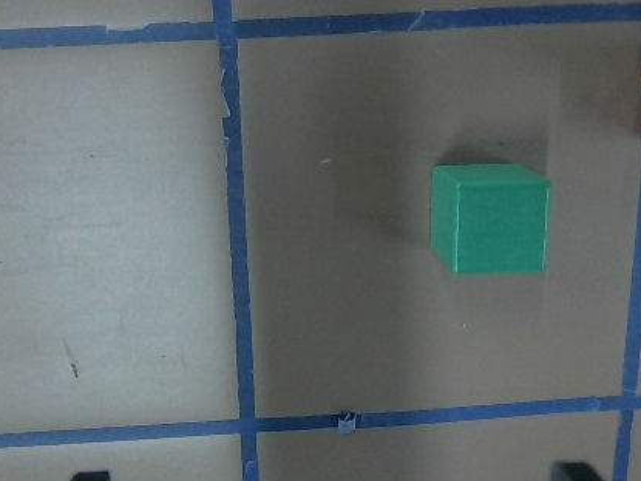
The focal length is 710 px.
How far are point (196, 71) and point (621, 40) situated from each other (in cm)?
23.5

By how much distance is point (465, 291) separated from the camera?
0.439 meters

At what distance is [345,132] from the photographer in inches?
15.87

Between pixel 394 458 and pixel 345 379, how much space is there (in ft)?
0.216

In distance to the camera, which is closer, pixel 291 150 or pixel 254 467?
pixel 291 150

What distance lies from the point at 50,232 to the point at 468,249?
23.5 centimetres

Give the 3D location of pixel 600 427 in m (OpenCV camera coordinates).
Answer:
(0.179, 0.120, 0.476)

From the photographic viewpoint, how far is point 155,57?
0.381 meters

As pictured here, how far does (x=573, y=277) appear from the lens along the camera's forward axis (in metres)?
0.443

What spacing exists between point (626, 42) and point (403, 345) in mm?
214

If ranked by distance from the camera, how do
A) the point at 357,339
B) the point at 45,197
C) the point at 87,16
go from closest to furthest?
the point at 87,16
the point at 45,197
the point at 357,339

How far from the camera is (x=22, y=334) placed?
0.419 m

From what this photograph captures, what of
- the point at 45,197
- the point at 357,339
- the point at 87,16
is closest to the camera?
the point at 87,16

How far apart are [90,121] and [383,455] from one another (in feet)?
0.905

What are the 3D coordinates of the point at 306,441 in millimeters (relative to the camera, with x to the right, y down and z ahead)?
(-9, 128, 458)

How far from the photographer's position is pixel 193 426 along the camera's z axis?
1.467 feet

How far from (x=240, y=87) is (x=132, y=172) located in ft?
0.255

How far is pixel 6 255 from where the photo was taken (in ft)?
1.325

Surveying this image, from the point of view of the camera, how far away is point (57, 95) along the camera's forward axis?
1.249 ft

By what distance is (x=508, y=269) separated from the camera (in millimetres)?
390

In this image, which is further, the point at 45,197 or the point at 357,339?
the point at 357,339

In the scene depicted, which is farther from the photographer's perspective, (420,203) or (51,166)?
(420,203)

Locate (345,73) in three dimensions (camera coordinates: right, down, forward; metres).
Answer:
(0.014, -0.092, 0.394)
